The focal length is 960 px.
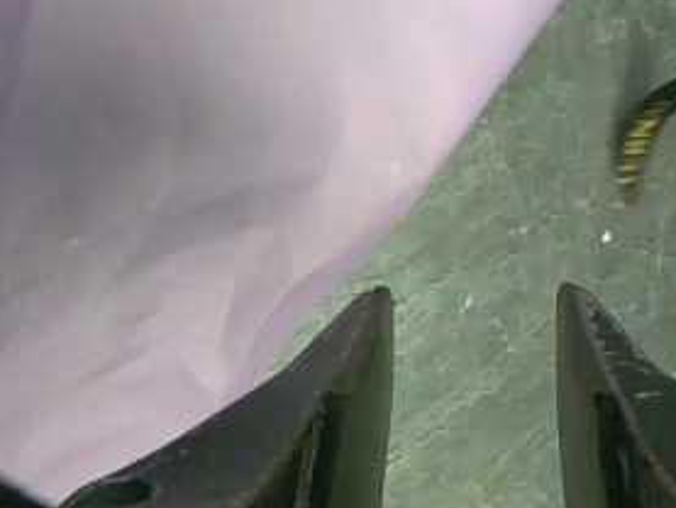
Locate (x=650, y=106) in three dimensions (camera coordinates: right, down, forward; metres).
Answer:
(0.152, -0.072, 0.447)

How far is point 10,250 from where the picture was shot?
0.230 metres

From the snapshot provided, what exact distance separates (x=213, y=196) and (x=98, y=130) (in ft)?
0.104

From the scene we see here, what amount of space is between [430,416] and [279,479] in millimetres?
316

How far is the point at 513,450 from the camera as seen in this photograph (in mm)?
432

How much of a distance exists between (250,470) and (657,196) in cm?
42.6

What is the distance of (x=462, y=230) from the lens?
1.234 ft

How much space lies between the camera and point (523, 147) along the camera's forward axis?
0.391 metres

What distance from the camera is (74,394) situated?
0.796 feet

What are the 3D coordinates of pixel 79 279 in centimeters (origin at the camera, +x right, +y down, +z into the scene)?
(-6.0, 0.6, 23.8)

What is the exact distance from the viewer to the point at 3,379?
0.237 meters

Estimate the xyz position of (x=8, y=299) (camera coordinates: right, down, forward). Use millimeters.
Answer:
(-74, 10, 233)

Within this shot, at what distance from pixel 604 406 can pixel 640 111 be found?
376 mm

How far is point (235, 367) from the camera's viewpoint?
257 mm

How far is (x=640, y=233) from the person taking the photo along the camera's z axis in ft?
1.534

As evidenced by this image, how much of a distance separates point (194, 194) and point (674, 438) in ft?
0.572

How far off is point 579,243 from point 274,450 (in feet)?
1.200

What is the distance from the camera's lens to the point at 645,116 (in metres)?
0.445
